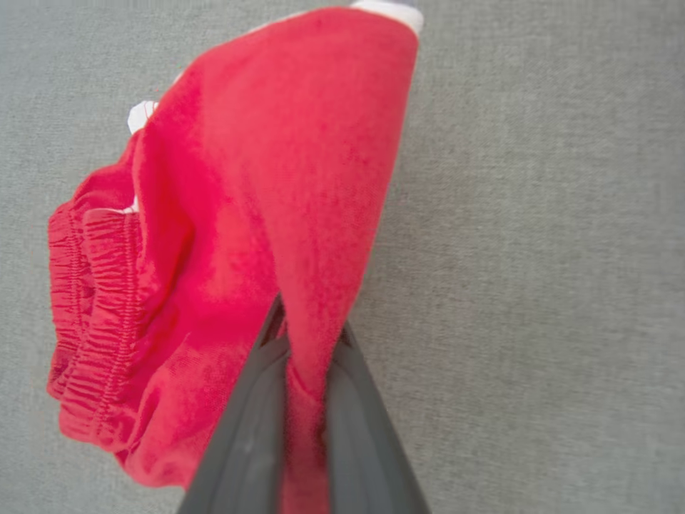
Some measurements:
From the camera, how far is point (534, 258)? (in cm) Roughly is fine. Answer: About 14 cm
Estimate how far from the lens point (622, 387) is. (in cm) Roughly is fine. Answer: About 13 cm
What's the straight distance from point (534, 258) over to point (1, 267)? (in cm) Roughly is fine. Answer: About 28 cm
